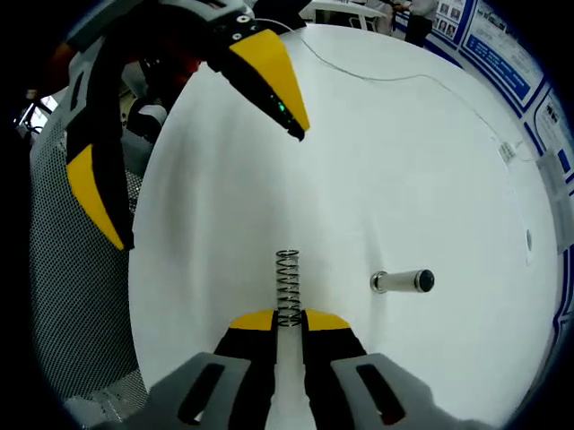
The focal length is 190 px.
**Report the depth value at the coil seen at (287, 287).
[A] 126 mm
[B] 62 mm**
A

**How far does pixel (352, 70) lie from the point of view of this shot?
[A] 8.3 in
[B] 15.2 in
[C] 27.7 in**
A

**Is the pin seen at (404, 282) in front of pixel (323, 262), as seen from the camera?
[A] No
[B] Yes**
B

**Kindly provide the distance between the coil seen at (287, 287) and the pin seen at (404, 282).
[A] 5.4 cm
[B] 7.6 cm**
B

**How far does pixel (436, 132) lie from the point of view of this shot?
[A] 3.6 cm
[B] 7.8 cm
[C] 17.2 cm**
C

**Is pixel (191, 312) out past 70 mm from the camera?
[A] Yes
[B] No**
A

